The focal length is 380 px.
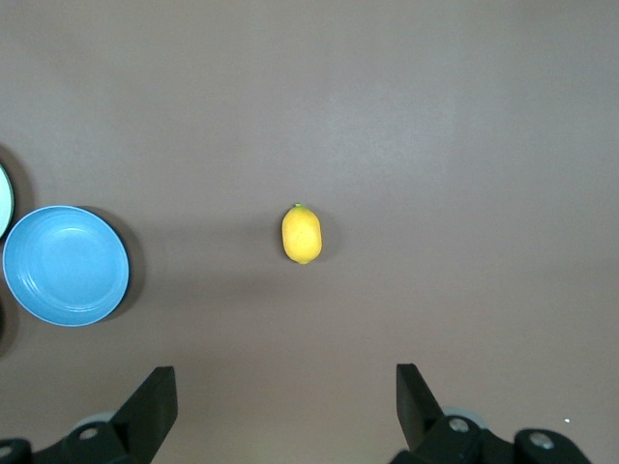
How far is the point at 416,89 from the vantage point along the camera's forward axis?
573 millimetres

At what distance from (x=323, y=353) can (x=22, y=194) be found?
55.8 cm

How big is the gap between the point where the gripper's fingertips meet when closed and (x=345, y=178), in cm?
46.0

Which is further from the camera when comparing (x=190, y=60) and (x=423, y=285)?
(x=423, y=285)

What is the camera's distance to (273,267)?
24.35 inches

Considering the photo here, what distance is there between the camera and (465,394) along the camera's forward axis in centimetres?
65.4

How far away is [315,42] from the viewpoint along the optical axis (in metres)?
0.562

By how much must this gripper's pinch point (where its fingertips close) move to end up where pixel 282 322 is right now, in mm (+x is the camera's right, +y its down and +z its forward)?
(-38, 91, 470)

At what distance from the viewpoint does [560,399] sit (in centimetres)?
65.6

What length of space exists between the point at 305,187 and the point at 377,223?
131 mm

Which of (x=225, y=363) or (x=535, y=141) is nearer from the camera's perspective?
(x=535, y=141)

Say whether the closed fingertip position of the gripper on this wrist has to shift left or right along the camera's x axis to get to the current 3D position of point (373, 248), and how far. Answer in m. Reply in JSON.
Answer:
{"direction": "right", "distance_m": 0.112}

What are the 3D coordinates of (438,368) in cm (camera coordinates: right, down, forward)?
(22.0, 23.5, 64.7)

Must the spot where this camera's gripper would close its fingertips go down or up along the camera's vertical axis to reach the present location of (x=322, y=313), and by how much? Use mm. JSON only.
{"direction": "down", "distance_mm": 75}

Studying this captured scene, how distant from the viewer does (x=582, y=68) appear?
0.567 meters

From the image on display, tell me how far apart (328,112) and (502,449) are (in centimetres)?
53.8

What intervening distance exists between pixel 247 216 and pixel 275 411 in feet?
1.149

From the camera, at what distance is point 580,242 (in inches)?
24.04

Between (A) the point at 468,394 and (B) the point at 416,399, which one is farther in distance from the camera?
(A) the point at 468,394

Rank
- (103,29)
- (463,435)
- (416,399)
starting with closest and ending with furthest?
(463,435) < (416,399) < (103,29)

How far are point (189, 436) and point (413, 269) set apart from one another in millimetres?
498

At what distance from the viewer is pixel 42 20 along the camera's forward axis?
1.829 feet

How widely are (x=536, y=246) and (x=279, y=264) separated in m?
0.425

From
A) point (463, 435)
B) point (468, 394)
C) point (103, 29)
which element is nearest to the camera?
point (463, 435)

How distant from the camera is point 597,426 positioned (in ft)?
2.179

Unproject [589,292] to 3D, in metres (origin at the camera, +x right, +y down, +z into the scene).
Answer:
(0.468, 0.099, 0.625)

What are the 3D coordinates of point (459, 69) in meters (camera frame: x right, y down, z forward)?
(0.226, -0.251, 0.568)
